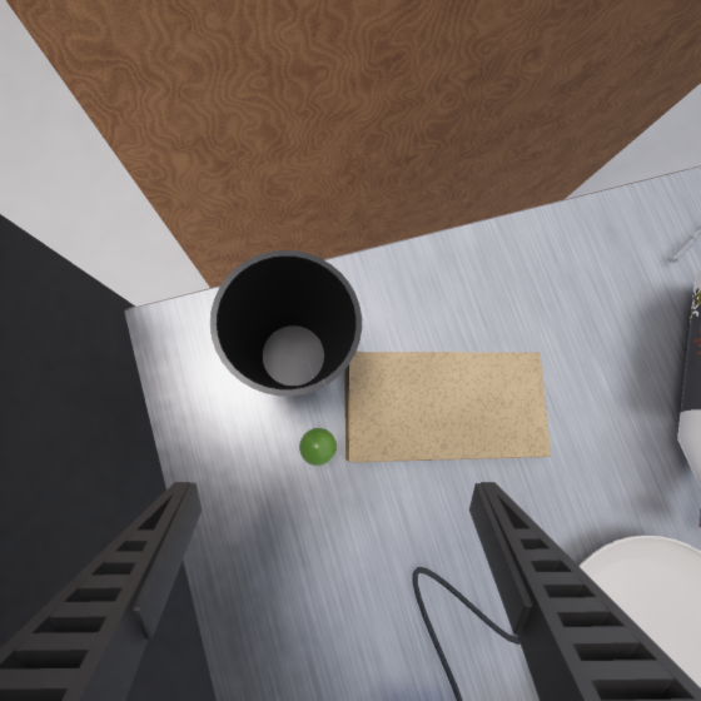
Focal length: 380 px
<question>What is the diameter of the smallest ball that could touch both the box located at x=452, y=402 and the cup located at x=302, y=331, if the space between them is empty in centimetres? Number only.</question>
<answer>1.0</answer>
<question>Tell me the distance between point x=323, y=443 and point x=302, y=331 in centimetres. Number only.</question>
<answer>8.5</answer>
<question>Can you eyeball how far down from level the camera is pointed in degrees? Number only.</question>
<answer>78</answer>
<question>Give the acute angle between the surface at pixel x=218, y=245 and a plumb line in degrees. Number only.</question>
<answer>0</answer>
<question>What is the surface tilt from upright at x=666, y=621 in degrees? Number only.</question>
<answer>90</answer>
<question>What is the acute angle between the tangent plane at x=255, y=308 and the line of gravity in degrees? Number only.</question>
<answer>6</answer>
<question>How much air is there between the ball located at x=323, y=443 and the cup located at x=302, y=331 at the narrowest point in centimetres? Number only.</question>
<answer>2.8</answer>
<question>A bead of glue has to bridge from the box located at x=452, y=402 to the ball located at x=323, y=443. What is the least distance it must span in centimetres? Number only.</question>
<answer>0.7</answer>
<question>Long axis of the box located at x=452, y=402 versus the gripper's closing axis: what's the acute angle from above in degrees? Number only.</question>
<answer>1</answer>
